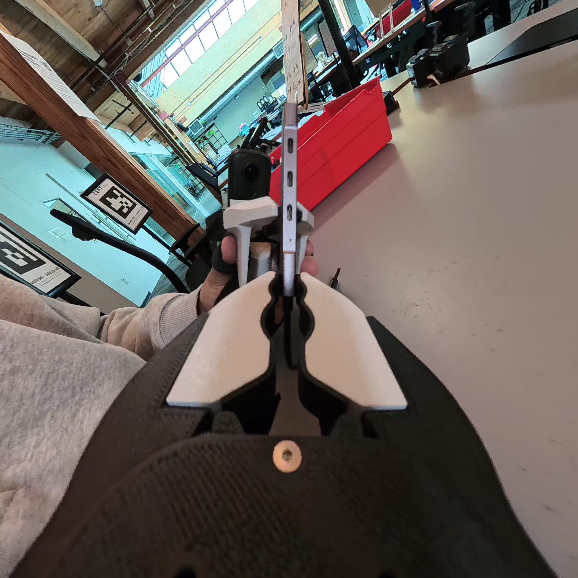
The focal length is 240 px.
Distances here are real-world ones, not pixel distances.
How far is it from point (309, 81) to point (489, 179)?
454.4 cm

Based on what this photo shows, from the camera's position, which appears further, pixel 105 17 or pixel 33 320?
pixel 105 17

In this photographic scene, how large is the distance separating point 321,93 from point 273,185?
4109mm

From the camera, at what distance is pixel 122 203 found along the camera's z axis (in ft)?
4.804

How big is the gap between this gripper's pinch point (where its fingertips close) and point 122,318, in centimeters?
28.6

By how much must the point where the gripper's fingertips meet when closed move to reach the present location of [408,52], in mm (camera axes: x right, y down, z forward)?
(1061, -2103, 2015)

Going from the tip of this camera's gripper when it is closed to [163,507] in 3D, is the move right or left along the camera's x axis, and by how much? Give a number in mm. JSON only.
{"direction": "left", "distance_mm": 22}

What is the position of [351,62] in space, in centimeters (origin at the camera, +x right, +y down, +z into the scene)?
(34.3, -123.7, 132.4)

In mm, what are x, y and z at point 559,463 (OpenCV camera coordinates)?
(119, 77, 107)

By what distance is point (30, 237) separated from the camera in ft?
9.918

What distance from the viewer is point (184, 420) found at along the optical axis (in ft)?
0.198

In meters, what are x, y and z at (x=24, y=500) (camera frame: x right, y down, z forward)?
(-0.144, 0.116, 0.132)

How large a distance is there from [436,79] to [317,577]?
77.2cm

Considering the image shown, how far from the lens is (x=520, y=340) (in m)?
0.144

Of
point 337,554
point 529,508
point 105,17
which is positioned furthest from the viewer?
point 105,17

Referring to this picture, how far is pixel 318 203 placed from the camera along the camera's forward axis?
1.552 ft

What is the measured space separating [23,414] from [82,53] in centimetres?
618.4

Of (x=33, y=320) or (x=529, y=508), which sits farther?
(x=33, y=320)

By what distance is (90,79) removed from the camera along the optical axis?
4.427 meters

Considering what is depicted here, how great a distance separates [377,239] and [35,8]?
508.3cm

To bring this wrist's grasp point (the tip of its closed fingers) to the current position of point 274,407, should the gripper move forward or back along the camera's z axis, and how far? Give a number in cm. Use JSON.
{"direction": "forward", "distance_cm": 7.1}

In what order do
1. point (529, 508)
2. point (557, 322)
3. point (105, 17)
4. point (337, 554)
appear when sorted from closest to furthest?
1. point (337, 554)
2. point (529, 508)
3. point (557, 322)
4. point (105, 17)

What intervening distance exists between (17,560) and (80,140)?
6.525 feet

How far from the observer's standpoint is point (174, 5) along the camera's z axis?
14.051 feet

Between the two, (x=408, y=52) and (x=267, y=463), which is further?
(x=408, y=52)

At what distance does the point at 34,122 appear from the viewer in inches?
175.97

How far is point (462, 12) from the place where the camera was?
46.5cm
